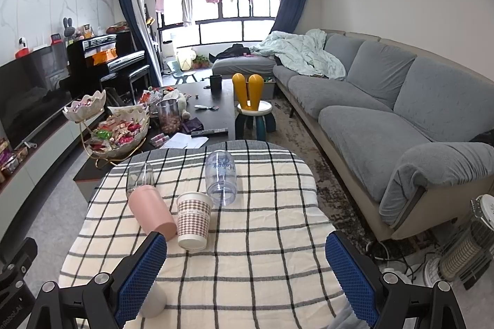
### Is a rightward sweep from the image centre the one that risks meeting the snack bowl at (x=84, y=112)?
no

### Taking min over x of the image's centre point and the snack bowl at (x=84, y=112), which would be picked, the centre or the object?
the object

